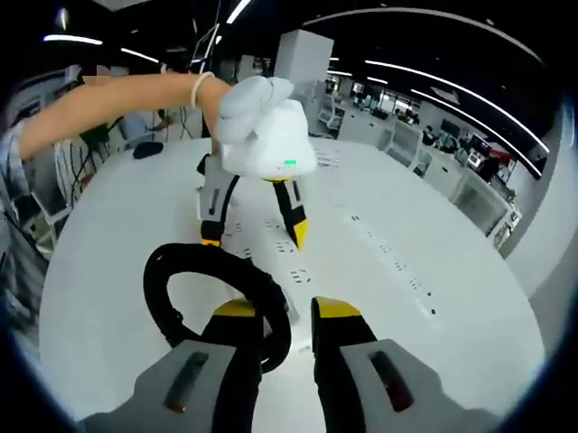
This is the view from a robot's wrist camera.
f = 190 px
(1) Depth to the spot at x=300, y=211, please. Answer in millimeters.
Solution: 244 millimeters
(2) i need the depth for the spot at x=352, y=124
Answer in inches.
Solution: 96.2 inches
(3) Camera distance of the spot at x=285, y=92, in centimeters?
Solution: 10.7 centimeters
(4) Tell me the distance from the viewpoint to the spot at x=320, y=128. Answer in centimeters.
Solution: 318.9 centimeters
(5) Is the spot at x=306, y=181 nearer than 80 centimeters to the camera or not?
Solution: yes
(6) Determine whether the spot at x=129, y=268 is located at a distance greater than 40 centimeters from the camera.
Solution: no
